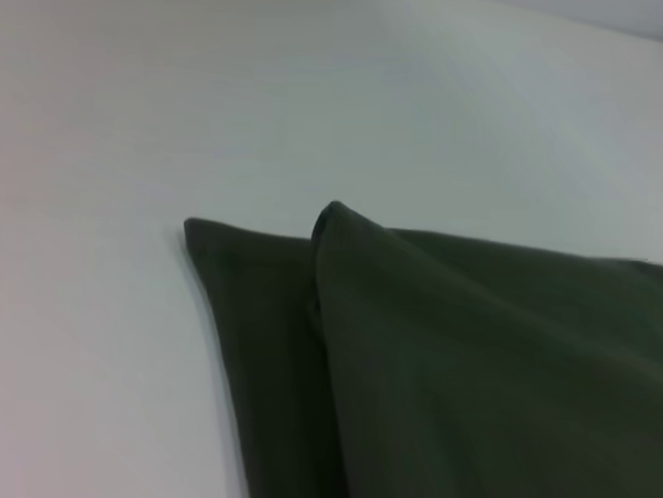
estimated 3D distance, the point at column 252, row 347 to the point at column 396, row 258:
4 inches.
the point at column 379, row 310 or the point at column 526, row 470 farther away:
The point at column 379, row 310.
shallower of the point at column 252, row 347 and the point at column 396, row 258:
The point at column 252, row 347.
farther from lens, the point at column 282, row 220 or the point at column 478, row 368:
The point at column 282, row 220.
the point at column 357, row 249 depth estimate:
14 inches.
